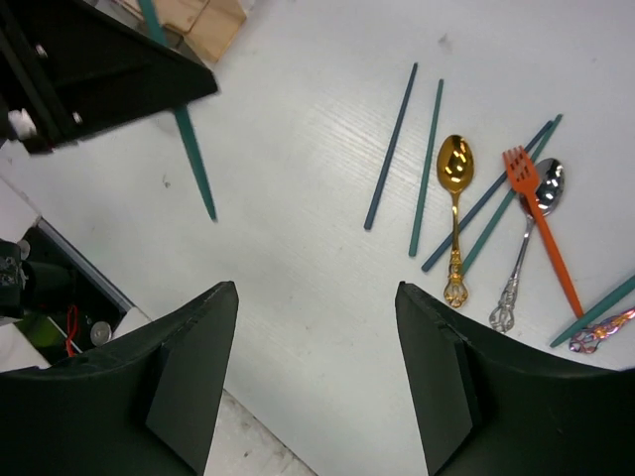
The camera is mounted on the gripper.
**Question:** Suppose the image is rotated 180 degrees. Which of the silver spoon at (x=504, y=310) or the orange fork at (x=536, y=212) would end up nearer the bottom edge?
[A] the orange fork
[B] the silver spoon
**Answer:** A

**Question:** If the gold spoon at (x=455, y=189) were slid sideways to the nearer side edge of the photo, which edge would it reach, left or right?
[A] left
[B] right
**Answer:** B

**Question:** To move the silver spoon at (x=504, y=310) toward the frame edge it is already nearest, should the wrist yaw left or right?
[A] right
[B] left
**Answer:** B

